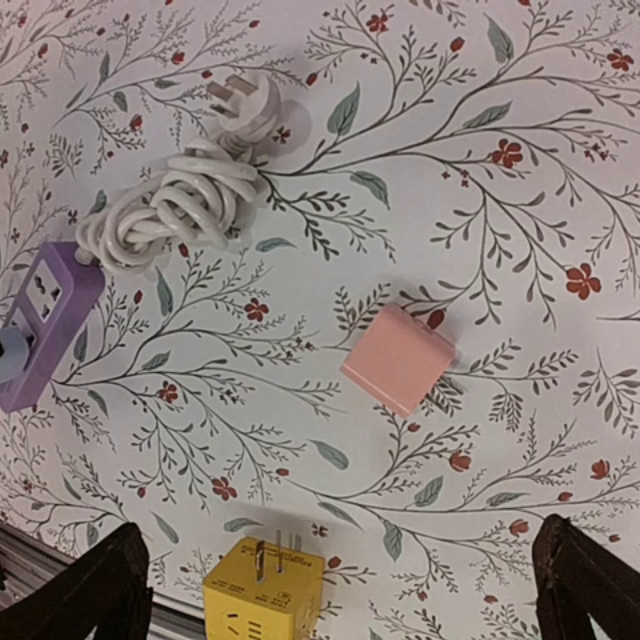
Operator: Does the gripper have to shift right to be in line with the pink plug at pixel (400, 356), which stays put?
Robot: Yes.
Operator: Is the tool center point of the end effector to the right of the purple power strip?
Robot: Yes.
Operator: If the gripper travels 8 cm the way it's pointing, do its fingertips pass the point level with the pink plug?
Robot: No.
